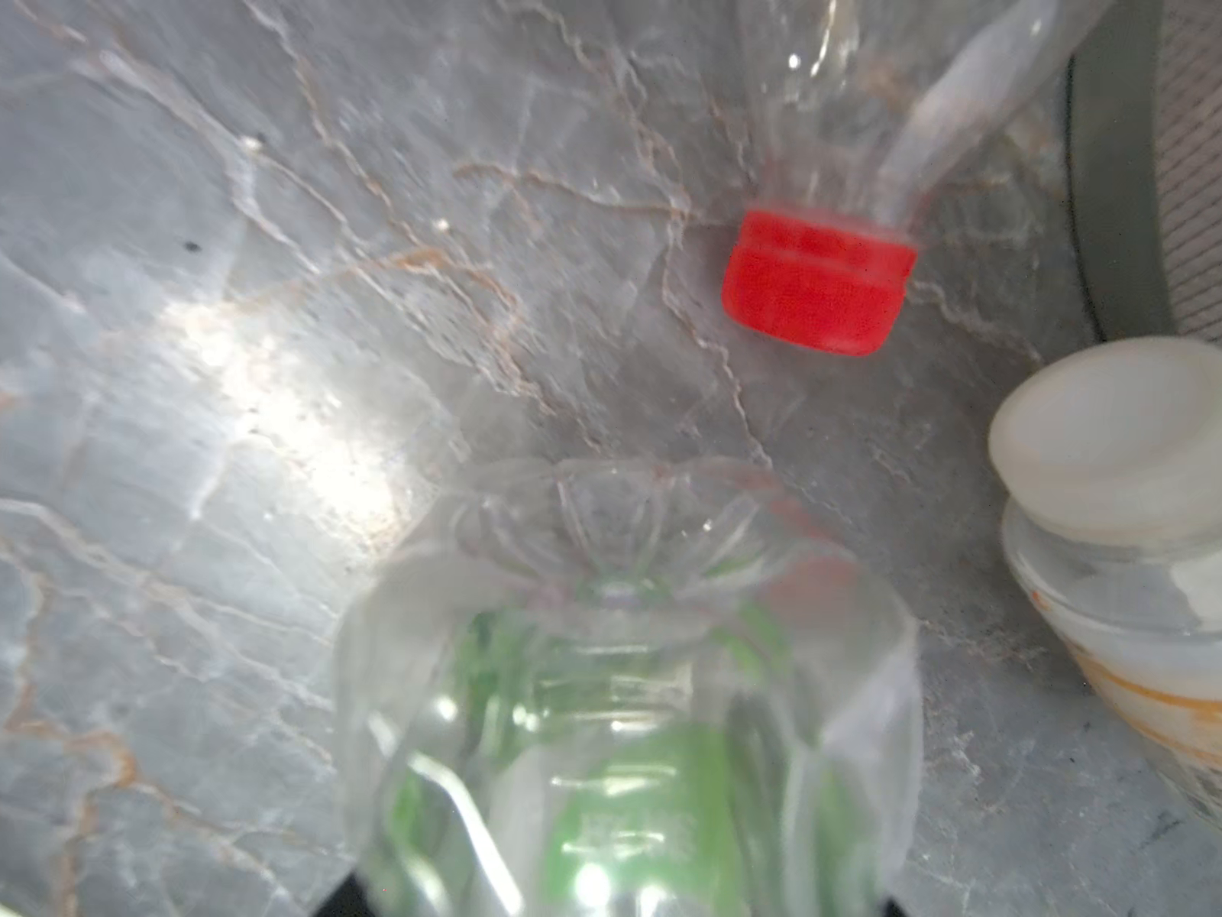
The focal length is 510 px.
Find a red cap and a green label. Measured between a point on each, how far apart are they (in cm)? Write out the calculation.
Red cap: pixel (815, 277), depth: about 8.4 cm
Green label: pixel (650, 811), depth: about 6.9 cm
Gap across the image: about 7.7 cm
Depth gap = 8.4 - 6.9 = 1.5 cm
Distance = sqrt(gap across the image^2 + depth gap^2) = sqrt(7.7^2 + 1.5^2) = 7.8 cm
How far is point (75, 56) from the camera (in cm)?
8.5
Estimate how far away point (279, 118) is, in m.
0.091
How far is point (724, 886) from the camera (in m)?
0.069
